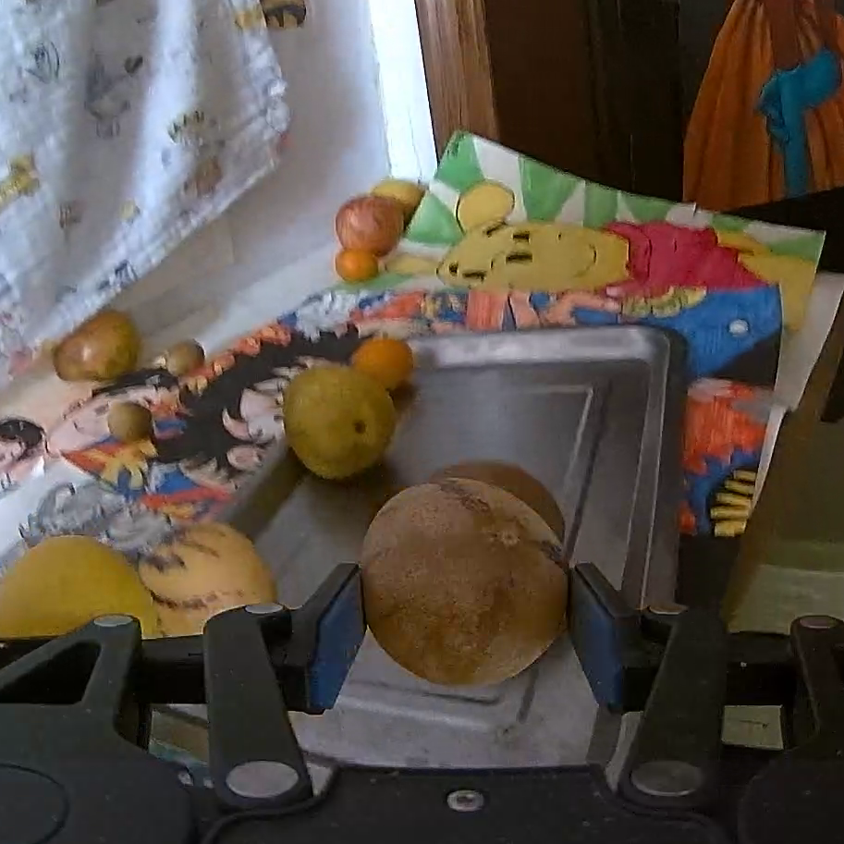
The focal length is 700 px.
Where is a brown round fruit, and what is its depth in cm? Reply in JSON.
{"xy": [464, 579], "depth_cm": 12.6}
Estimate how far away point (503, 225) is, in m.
0.64
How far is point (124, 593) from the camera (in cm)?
18.3
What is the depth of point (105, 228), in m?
0.48
